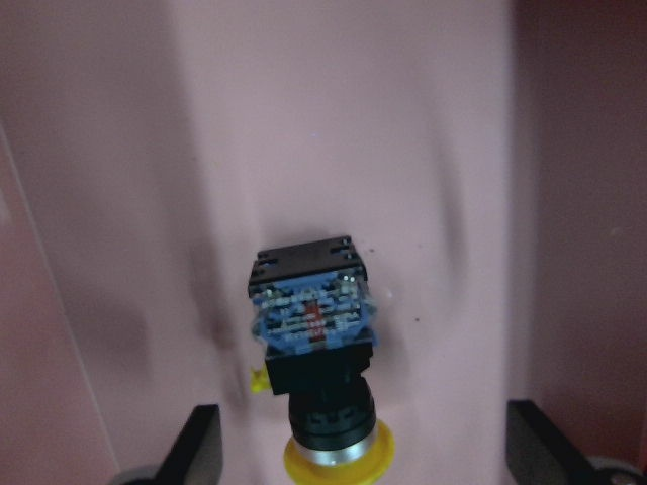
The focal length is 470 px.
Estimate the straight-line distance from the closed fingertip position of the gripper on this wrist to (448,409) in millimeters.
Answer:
44

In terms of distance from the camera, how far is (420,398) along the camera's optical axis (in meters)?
0.182

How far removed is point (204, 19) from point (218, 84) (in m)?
0.018

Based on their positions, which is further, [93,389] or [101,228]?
[93,389]

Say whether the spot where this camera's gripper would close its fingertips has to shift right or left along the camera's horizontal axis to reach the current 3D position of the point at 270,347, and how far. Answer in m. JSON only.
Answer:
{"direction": "left", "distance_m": 0.028}

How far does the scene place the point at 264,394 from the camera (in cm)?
17.6

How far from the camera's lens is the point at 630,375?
0.606ft

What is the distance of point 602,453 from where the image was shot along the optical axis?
197 millimetres

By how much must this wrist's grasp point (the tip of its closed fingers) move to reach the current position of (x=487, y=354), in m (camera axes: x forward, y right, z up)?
(0.016, 0.049, 0.016)

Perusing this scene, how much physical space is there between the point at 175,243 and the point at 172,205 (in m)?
0.013

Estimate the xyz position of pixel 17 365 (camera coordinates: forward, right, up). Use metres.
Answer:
(0.138, -0.090, -0.036)

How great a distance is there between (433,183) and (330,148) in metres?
0.036

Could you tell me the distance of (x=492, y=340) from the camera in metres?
0.175

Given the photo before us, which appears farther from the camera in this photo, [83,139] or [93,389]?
[93,389]

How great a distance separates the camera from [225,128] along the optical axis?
0.143 meters

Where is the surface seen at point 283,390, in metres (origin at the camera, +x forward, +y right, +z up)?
(0.140, -0.012, -0.044)

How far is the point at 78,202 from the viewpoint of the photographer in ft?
0.478

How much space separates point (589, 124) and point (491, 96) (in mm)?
34

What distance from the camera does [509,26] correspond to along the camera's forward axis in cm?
13.9

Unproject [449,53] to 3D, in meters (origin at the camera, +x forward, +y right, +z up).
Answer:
(0.140, 0.037, 0.057)

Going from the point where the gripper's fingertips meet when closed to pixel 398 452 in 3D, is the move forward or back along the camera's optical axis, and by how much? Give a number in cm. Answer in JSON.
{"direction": "forward", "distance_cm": 2.9}

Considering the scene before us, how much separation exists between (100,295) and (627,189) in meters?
0.181

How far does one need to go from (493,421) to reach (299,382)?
94 mm

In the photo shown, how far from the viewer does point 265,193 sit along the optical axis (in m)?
0.151

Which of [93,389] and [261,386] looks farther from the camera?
[93,389]
